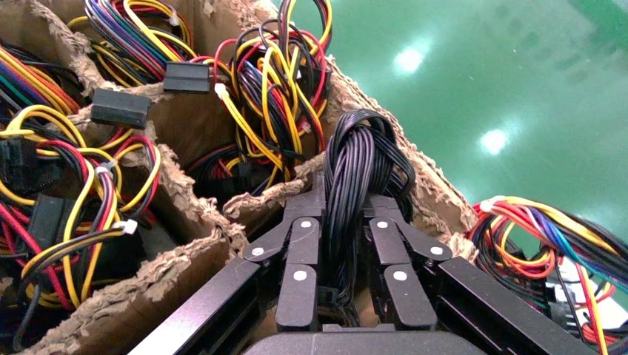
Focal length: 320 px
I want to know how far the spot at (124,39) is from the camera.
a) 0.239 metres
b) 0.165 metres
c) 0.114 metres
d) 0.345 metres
b)
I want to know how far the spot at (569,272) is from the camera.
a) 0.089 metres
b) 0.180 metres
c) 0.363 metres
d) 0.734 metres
b)
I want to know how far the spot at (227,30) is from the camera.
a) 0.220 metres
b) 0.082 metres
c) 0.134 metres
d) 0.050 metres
a)
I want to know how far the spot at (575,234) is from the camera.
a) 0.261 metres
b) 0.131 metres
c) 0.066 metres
b)
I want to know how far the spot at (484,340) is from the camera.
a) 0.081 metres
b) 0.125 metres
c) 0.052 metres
a)
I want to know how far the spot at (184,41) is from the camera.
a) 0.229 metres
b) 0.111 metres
a)
